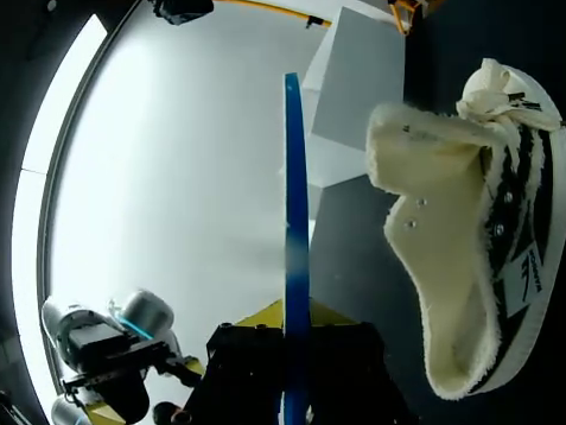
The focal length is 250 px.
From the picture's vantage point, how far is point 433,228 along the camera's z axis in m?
0.149

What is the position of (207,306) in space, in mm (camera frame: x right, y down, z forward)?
(-497, 607, 1492)

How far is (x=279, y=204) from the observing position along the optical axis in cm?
158.0

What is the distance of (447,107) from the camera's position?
24.1cm

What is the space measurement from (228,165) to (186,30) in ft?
3.974

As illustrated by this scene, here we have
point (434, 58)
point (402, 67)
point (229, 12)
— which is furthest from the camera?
point (229, 12)

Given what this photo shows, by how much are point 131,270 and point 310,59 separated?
6.331 feet

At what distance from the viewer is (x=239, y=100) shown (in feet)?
5.050

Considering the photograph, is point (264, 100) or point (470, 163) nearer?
point (470, 163)

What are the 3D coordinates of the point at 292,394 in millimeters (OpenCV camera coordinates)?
(2, 66, 74)

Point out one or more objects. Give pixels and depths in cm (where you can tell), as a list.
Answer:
- insole (296, 226): 9.2 cm
- fleece-lined shoe (475, 239)

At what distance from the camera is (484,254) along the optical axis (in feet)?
0.265

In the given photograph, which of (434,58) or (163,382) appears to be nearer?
(434,58)

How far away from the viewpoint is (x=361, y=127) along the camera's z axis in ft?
1.130

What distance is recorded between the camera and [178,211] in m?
1.482

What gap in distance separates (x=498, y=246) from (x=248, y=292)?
1.574 meters

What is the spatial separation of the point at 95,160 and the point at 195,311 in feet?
4.113

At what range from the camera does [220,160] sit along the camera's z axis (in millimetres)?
1524
